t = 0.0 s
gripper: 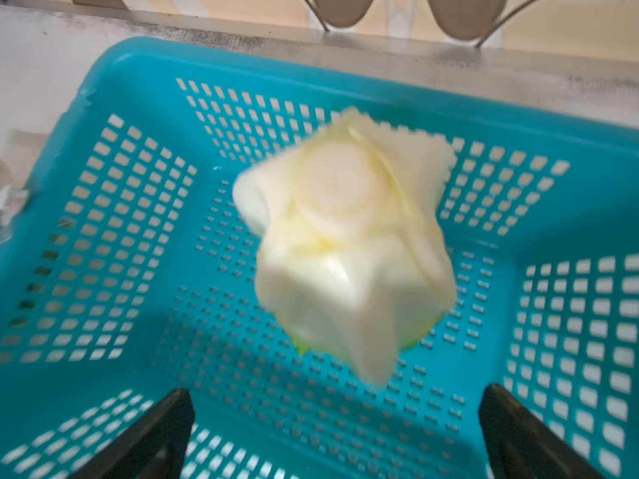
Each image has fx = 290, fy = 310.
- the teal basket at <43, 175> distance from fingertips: 8.8 inches
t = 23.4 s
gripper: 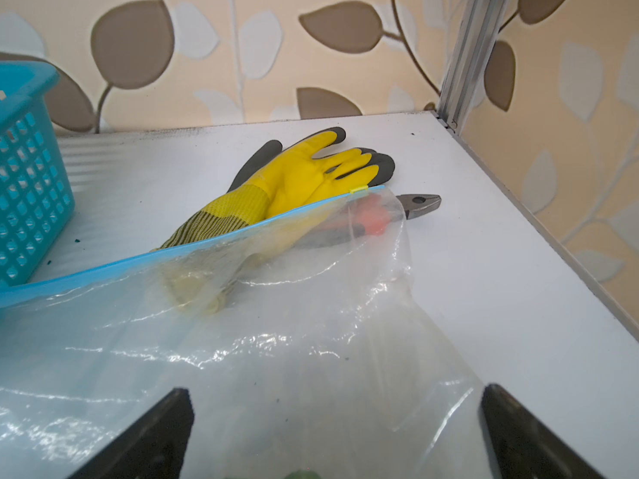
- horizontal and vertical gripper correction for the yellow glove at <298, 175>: left 1.2 inches, up 0.6 inches
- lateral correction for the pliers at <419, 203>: right
